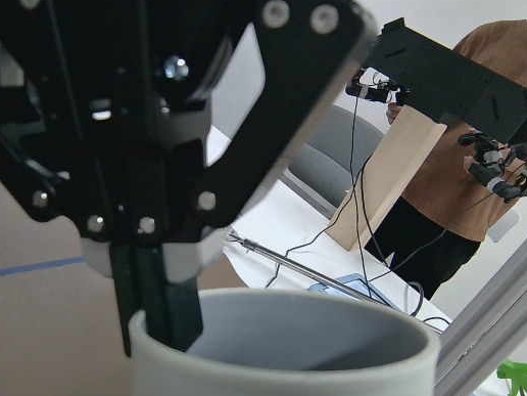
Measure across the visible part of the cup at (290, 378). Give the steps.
Real size ≈ 9.0 cm
Opposite edges: (132, 378), (433, 378)
Size in the image = 433 − 132 = 301 px
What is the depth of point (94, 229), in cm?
15.3
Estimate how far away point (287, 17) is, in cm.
11.1
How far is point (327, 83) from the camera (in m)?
0.113
